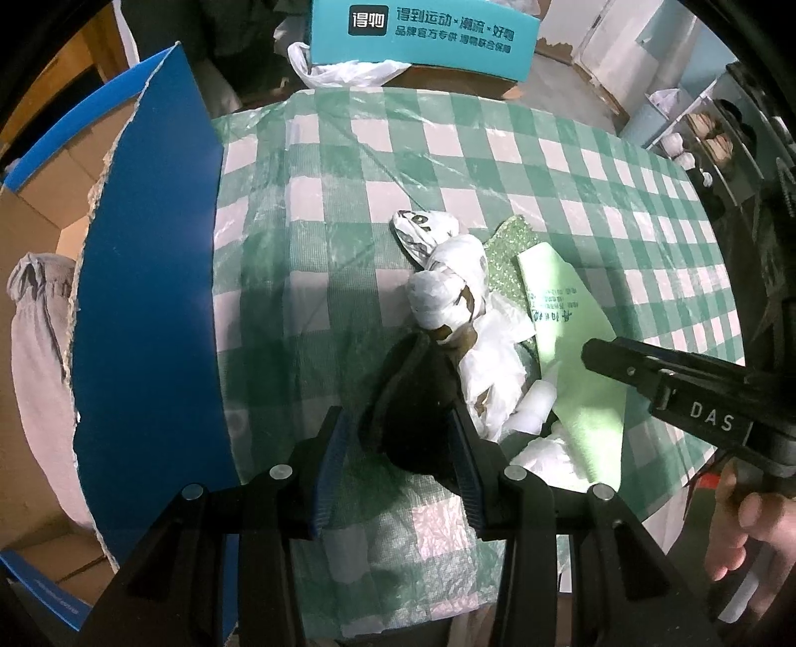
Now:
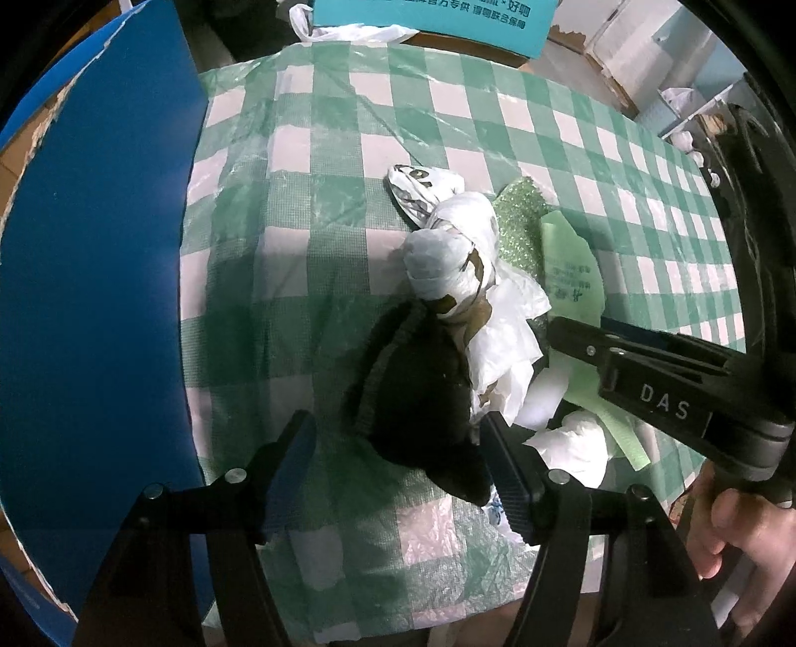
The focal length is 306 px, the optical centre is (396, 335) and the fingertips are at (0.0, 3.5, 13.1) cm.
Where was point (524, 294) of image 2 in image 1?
[512, 321]
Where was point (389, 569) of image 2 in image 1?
[408, 563]
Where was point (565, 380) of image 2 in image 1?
[554, 393]
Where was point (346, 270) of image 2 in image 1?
[361, 306]
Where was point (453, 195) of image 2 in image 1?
[448, 238]
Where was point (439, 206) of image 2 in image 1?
[436, 249]
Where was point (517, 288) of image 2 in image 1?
[504, 317]
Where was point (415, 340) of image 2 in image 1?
[421, 364]
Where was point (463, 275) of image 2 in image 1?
[457, 308]
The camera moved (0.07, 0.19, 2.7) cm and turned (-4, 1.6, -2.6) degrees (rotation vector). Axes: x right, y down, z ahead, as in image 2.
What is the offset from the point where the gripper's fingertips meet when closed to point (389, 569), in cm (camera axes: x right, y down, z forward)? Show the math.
Same point in image 1: (408, 563)
Lens distortion: large, but it has little effect on this depth
With the camera's turn undone = (408, 563) rotated by (4, -1.6, 2.6) degrees = (390, 531)
Shift in y = 531 - 569 = -38 px
Pixels from centre = 531 - 335 = 196 px
Depth = (focal length · move down - pixels from centre · move ahead) / shift = (306 · 0.19 - 196 · 2.7) / (-38) = (58.14 - 529.2) / (-38) = -471.06 / (-38) = 12.4 cm
Right of the camera ≈ -0.4 cm
Down from the camera ≈ 12.1 cm
Offset = (right, down, depth) - fingertips = (-0.4, 12.1, 12.4) - (0.0, 3.5, 13.1) = (-0.4, 8.6, -0.7) cm
Between the fingers? no
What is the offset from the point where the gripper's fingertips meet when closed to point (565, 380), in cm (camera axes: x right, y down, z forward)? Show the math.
Same point in image 1: (554, 393)
Lens distortion: too large to triangulate
Depth ≈ 14.9 cm
Right of the camera ≈ 9.4 cm
Down from the camera ≈ 2.5 cm
Offset = (right, down, depth) - fingertips = (9.4, 2.5, 14.9) - (0.0, 3.5, 13.1) = (9.4, -1.0, 1.8) cm
Between the fingers? no
